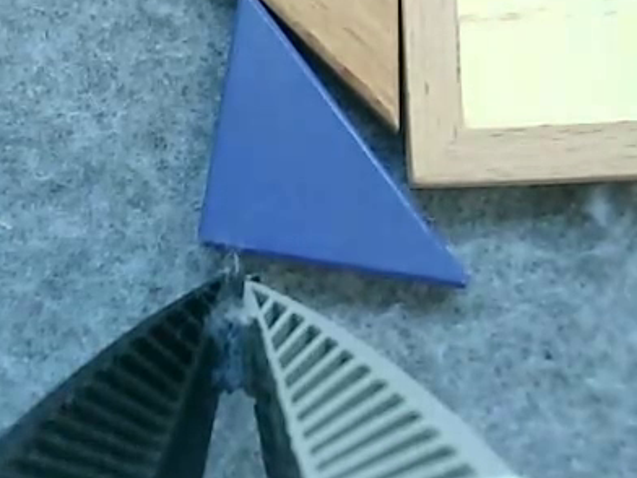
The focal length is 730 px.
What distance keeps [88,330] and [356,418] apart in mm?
62

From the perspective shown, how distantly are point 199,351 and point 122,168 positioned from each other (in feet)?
0.14

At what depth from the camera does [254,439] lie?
0.431 ft

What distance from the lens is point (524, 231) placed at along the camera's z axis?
13.1cm

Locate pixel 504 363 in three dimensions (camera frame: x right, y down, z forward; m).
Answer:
(0.032, 0.021, 0.130)

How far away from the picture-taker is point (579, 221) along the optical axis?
0.13m

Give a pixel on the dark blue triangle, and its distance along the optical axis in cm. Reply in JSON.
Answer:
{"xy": [306, 176], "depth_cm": 12.3}

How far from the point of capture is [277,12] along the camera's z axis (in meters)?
0.12

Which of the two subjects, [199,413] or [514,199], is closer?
[199,413]

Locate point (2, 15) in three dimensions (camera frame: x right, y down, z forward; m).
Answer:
(-0.060, -0.042, 0.133)

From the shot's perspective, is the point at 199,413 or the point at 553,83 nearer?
the point at 199,413

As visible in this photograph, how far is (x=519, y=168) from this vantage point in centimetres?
12.2

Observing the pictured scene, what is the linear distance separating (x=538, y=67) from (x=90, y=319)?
91 millimetres

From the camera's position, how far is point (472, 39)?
0.423 feet

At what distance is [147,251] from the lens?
13.3 centimetres

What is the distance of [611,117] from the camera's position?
5.06 inches

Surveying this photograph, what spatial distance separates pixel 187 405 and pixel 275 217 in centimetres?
3.5

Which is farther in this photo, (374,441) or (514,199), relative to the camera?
(514,199)
